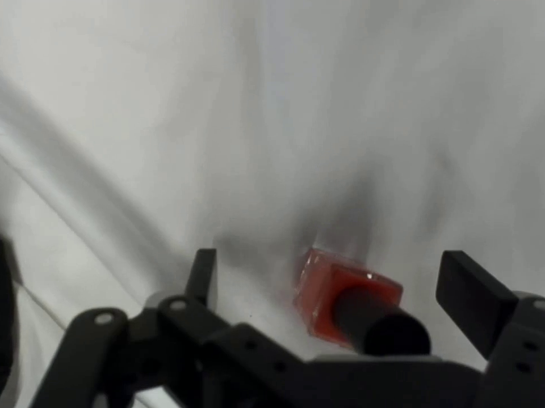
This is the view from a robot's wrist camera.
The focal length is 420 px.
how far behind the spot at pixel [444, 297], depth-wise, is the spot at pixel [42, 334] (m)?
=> 0.024 m.
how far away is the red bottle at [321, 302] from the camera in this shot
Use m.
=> 0.153 m.
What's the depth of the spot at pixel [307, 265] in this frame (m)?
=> 0.179 m.
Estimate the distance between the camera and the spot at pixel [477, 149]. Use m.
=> 0.174 m.
